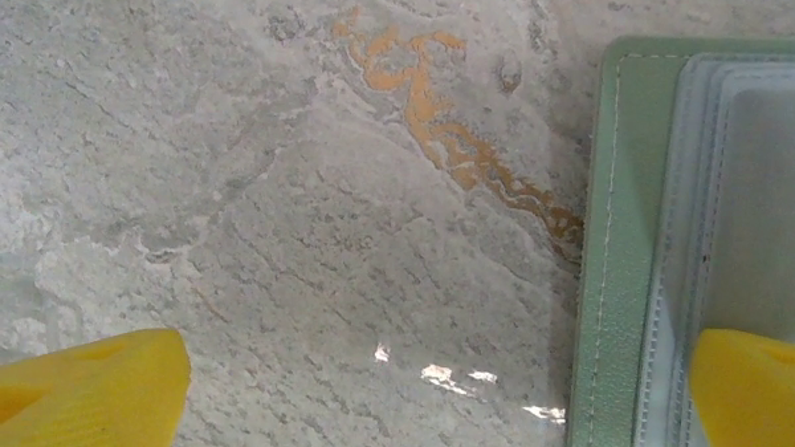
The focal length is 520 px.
Q: Find: distance between gripper tips and the card holder at [751, 242].
A) 5.9 cm B) 2.8 cm
A: A)
